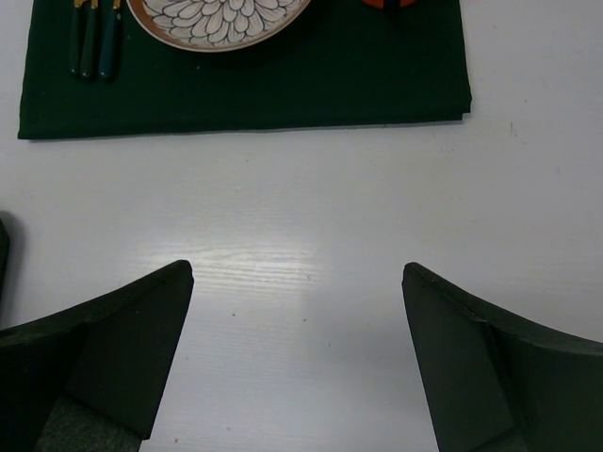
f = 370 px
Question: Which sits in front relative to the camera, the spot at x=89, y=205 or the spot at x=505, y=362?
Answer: the spot at x=505, y=362

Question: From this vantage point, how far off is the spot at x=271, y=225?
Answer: about 34.8cm

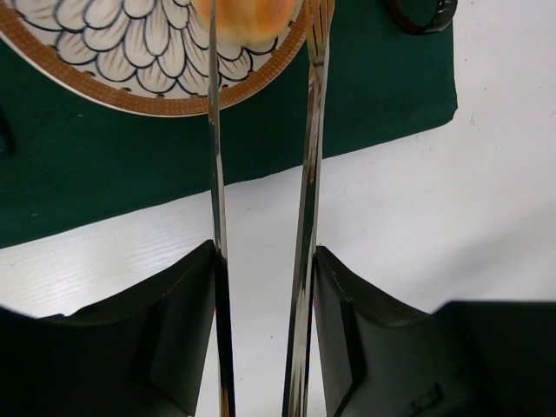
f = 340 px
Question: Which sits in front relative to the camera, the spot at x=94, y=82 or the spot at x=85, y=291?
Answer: the spot at x=94, y=82

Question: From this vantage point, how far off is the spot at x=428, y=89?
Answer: about 30.7cm

